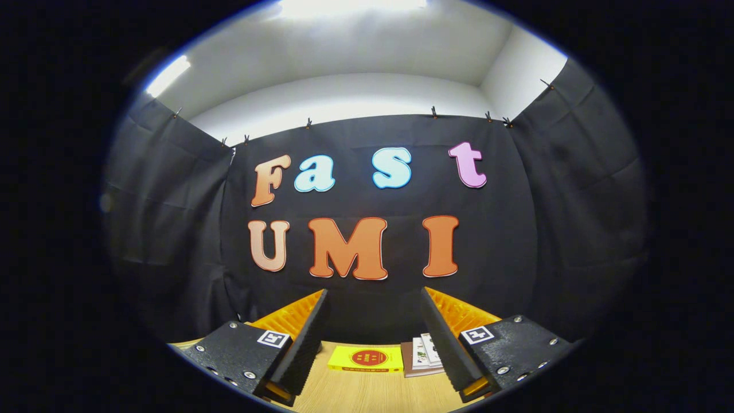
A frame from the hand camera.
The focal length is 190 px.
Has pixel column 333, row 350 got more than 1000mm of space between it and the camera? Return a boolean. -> false
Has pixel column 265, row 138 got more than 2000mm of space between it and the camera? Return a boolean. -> false
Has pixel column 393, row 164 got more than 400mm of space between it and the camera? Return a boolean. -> true
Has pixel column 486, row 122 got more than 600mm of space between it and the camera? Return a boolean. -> true
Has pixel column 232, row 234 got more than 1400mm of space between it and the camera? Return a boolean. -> false
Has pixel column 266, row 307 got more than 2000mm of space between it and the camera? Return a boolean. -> false
